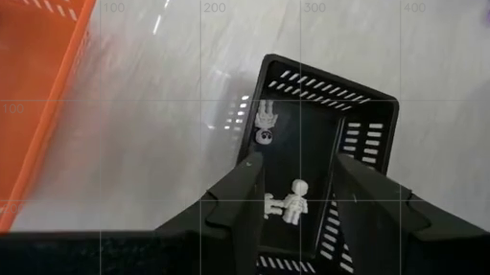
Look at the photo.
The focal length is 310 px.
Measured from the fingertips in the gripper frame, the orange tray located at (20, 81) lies 17.5 centimeters left, 0.6 centimeters up and 9.9 centimeters forward.
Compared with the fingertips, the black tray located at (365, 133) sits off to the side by 6.5 centimeters right.
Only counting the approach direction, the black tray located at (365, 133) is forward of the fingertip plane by 13.5 centimeters.
